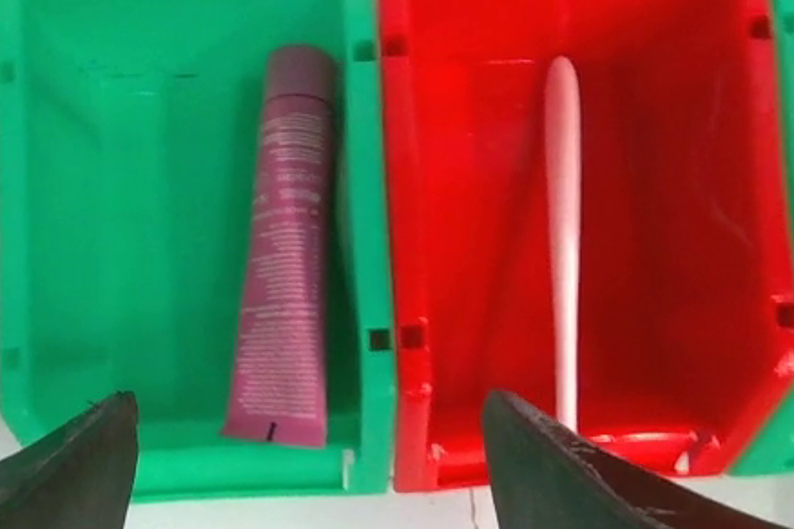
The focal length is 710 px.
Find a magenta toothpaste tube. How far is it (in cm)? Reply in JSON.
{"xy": [280, 361], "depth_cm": 25.2}
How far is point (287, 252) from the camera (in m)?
0.256
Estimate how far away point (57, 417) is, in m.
0.241
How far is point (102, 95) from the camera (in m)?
0.289
